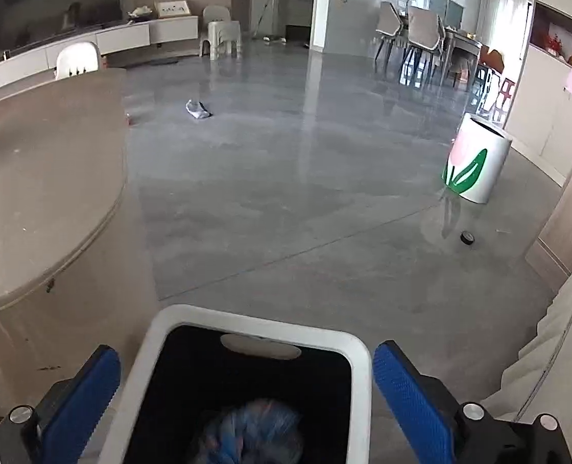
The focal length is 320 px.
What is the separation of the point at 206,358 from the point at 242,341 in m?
0.056

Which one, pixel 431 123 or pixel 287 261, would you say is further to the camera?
pixel 431 123

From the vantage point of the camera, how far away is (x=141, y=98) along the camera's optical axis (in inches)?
62.54

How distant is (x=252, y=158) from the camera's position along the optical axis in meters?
1.074

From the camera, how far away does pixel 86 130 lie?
0.920ft

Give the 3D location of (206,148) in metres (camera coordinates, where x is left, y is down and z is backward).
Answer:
(0.290, -0.317, -1.117)

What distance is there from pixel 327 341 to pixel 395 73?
356.7 centimetres

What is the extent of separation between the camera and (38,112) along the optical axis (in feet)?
1.133

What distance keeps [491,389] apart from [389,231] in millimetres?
500

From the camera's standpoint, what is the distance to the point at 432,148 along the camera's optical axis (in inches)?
55.67

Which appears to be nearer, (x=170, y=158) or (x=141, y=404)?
(x=141, y=404)

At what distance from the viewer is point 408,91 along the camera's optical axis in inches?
94.64

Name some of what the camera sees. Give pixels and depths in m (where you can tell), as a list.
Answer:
- grey sock (197, 109): 1.394 m
- blue crumpled wrapper (247, 457)
- white bin (360, 437): 0.201 m

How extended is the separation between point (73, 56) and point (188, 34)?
1483mm

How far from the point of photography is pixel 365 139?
1334mm

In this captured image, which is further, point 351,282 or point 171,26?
point 171,26

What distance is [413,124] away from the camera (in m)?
1.668

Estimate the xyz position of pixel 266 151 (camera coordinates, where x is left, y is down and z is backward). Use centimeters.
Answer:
(6.8, -29.9, -113.1)
